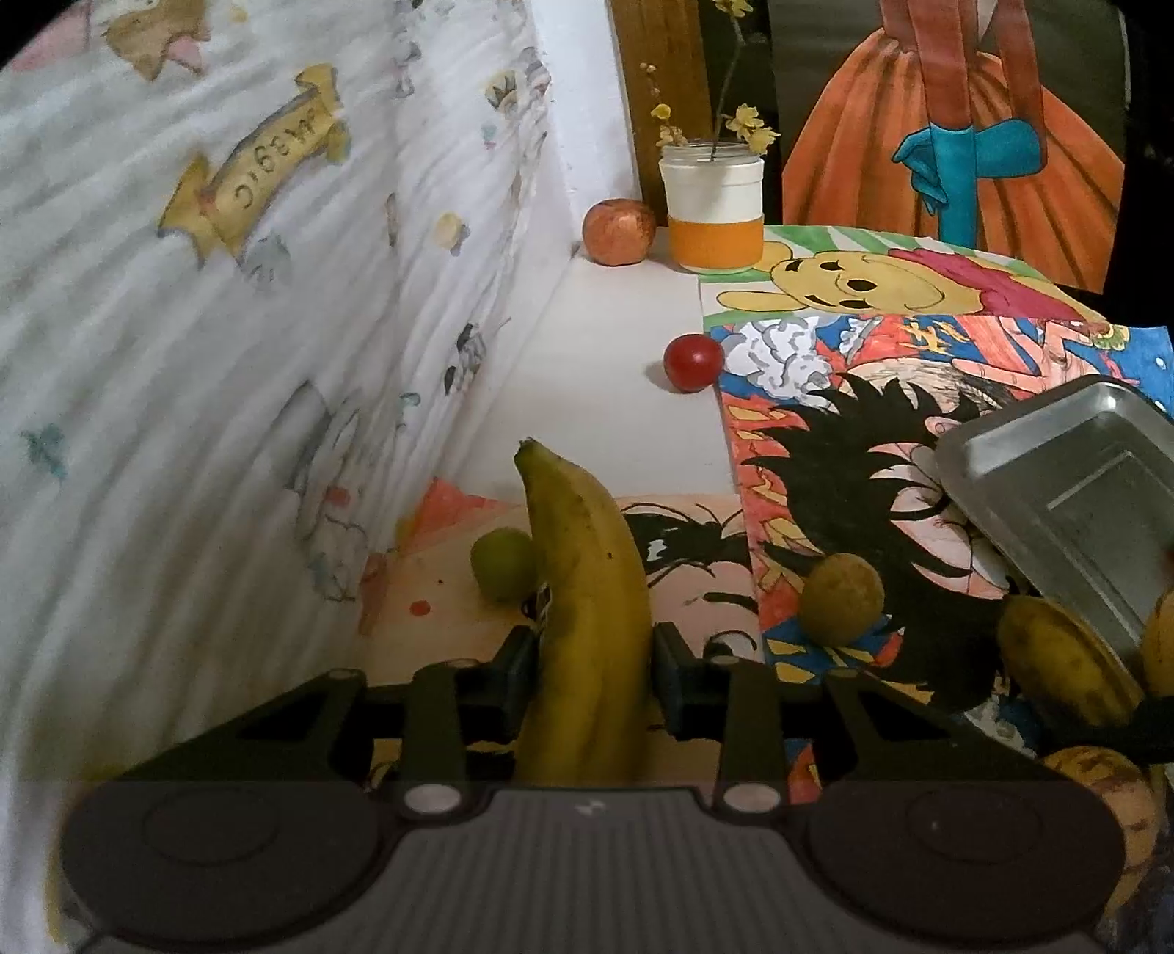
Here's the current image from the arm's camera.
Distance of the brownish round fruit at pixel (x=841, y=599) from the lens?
Approximately 15.0 cm.
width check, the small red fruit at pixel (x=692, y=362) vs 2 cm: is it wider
yes
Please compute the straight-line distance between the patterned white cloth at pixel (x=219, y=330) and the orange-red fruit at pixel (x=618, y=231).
Estimated: 39.6 cm.
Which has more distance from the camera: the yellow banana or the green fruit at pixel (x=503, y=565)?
Probably the green fruit.
